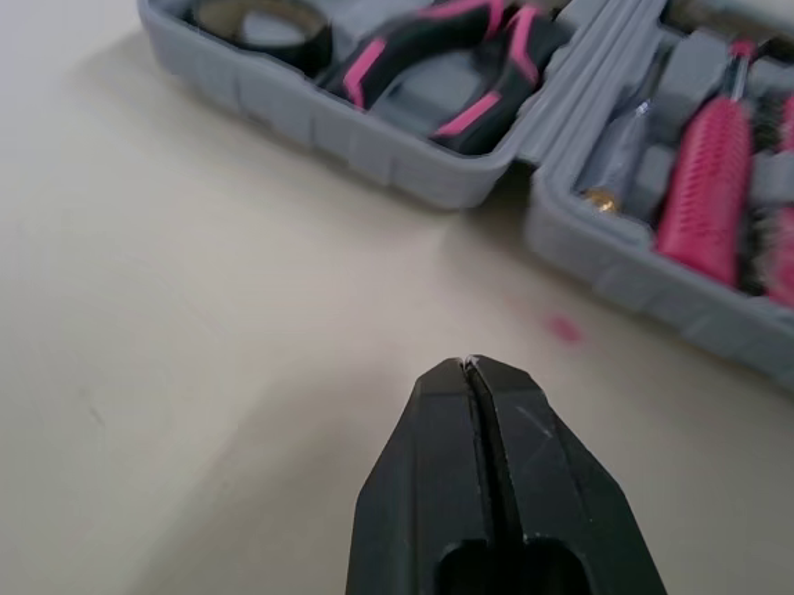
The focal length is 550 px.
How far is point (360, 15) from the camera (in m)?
0.18
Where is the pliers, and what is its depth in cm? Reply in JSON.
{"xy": [495, 536], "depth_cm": 6.2}
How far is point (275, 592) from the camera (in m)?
0.10
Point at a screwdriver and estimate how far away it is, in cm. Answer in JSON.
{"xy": [711, 173], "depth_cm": 16.0}
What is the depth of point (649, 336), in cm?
14.4
